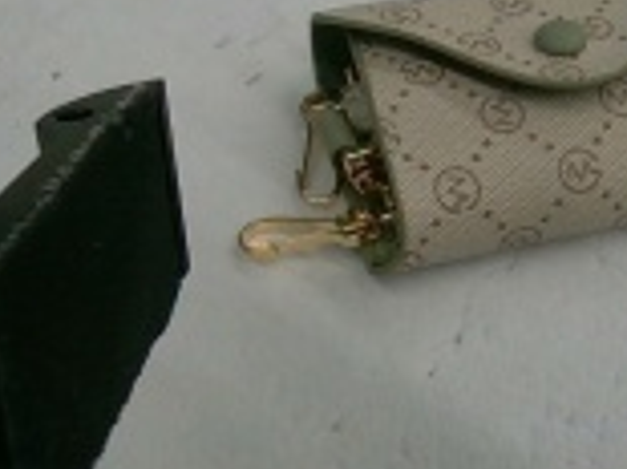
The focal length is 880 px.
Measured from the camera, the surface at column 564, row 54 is 16 cm away.
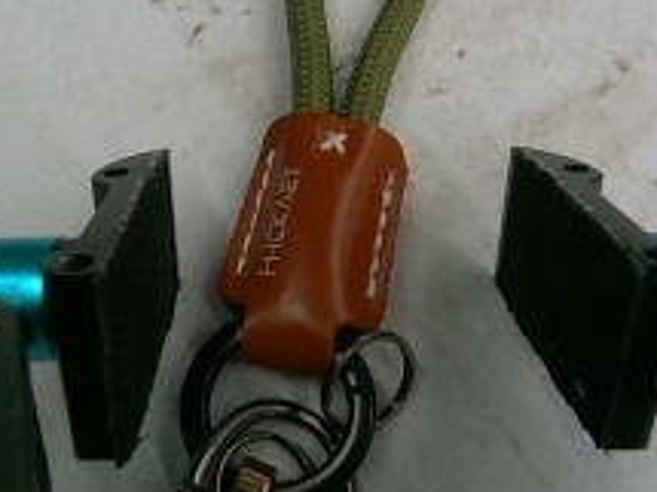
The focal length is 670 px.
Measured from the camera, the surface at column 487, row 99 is 12 cm away.
